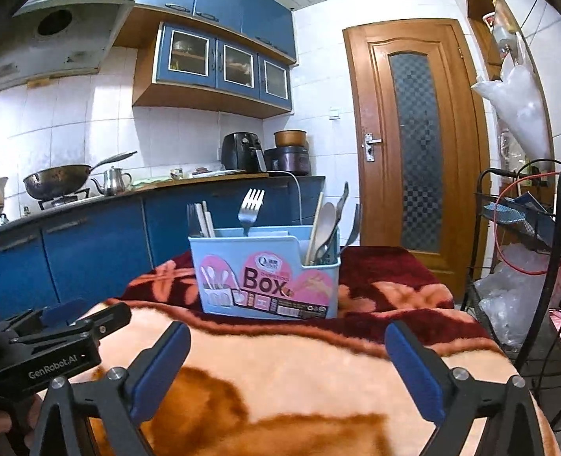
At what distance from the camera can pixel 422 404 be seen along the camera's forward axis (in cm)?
5.7

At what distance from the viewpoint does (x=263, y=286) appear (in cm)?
28.2

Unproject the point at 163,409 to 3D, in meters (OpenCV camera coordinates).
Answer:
(-0.100, 0.146, 0.139)

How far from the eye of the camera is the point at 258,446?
112mm

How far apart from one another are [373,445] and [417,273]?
34.0cm

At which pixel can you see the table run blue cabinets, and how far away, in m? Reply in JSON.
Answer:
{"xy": [88, 252], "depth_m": 0.584}

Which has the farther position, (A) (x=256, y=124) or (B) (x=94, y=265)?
(A) (x=256, y=124)

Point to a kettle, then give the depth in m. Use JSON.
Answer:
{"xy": [113, 180], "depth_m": 0.959}

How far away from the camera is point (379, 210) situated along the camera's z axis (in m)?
1.400

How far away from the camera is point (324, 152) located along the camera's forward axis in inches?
64.55

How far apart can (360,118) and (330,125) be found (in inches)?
10.65

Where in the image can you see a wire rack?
[538, 233]

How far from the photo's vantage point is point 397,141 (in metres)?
1.256

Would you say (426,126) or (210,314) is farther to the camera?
(426,126)

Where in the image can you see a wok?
(57,182)

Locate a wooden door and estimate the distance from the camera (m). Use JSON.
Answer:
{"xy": [415, 138], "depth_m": 1.202}

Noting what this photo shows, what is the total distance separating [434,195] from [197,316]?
1406mm

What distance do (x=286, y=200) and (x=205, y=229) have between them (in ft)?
3.491

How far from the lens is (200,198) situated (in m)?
0.924

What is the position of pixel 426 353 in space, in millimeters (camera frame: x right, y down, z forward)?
(57, 47, 71)

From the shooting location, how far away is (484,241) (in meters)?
1.055
